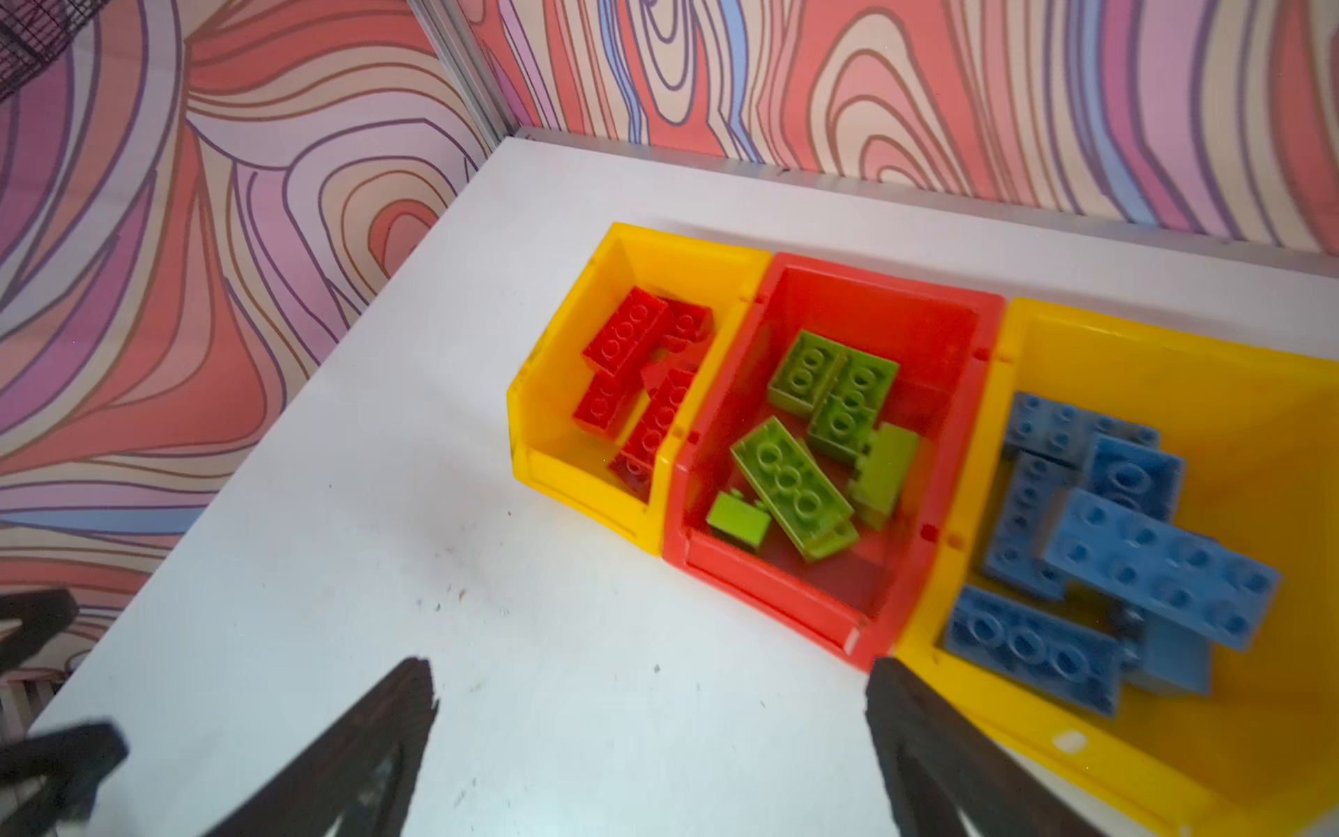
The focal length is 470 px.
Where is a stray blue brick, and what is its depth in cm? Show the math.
Pixel: (1132, 556)
Edge pixels: (1140, 607), (1174, 527)
Apparent size = sqrt((1174 - 1140)^2 + (607 - 527)^2) = 87 px
Real size: about 3.2 cm
Distance = focal length * real size / apparent size = 470 * 3.2 / 87 = 17.3 cm
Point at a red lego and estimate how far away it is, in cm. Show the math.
Pixel: (625, 341)
Edge pixels: (603, 373), (655, 295)
Apparent size = sqrt((655 - 603)^2 + (373 - 295)^2) = 94 px
Real size: about 6.6 cm
Distance = focal length * real size / apparent size = 470 * 6.6 / 94 = 33.0 cm
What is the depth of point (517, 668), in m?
0.303
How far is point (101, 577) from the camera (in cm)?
46.0
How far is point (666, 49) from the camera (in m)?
0.427
